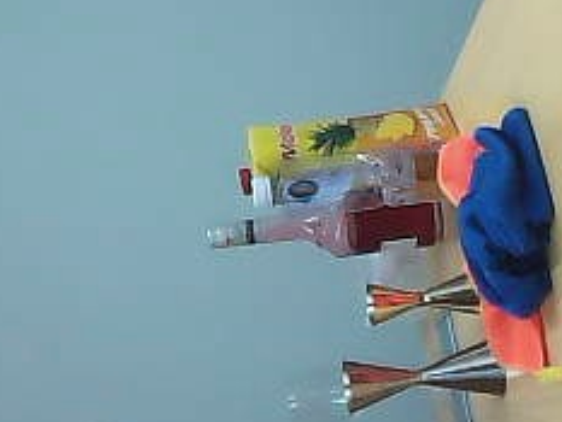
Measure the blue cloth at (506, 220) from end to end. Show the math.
Physical span ≈ 16.7 cm
Endpoints: (506, 116), (506, 309)
Apparent span = 309 − 116 = 193 px
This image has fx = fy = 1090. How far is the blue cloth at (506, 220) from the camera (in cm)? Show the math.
Depth = focal length × physical span ÷ apparent span = 1090 × 16.7 ÷ 193 = 94.3 cm
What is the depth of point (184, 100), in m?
2.40
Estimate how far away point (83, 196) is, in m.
2.27
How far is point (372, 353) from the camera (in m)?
2.19
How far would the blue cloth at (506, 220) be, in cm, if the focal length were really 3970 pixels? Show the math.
Depth = focal length × physical span ÷ apparent span = 3970 × 16.7 ÷ 193 = 343.5 cm
